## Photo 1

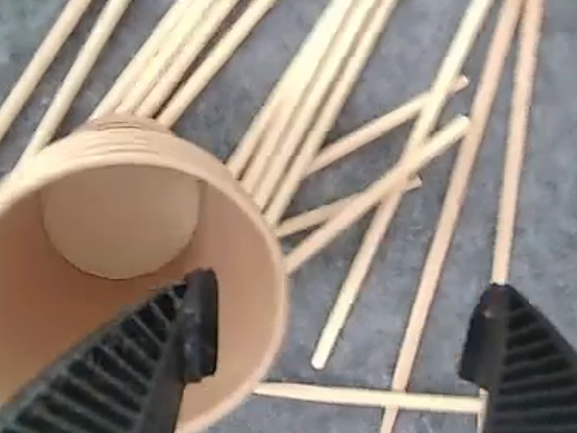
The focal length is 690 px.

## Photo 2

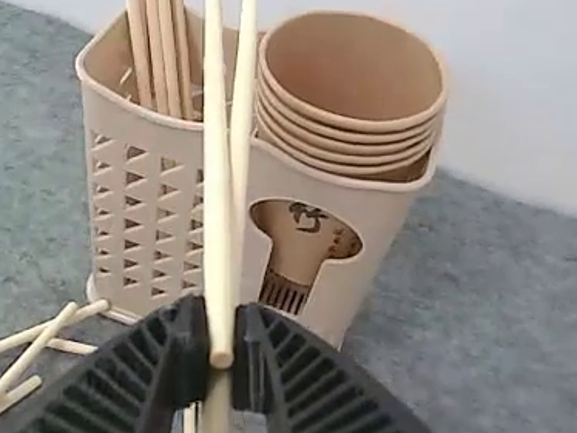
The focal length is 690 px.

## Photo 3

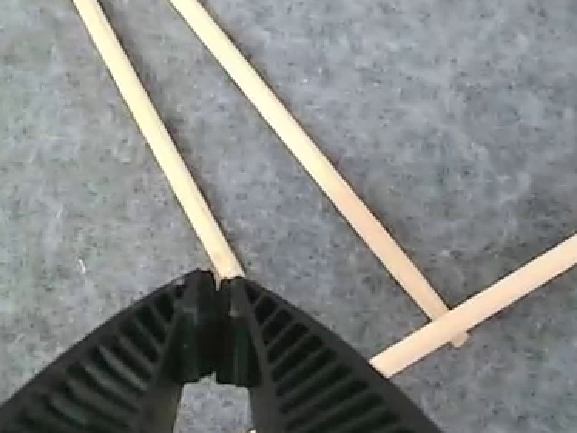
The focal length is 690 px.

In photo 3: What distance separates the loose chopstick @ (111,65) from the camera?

That's 17.5 centimetres.

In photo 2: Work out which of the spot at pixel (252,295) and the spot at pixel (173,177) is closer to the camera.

The spot at pixel (173,177) is closest.

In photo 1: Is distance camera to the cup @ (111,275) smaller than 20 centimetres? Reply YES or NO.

NO.

